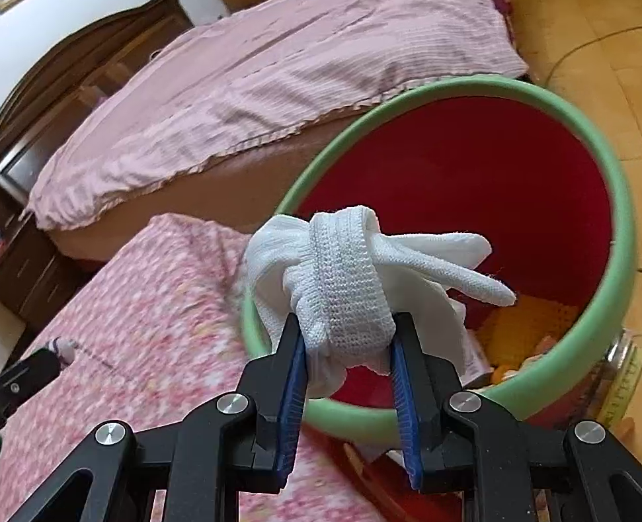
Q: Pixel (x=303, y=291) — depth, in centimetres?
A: around 11 cm
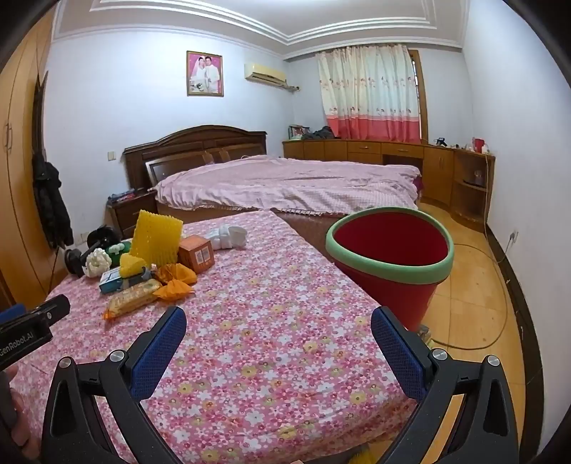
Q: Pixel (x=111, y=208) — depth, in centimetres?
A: around 148 cm
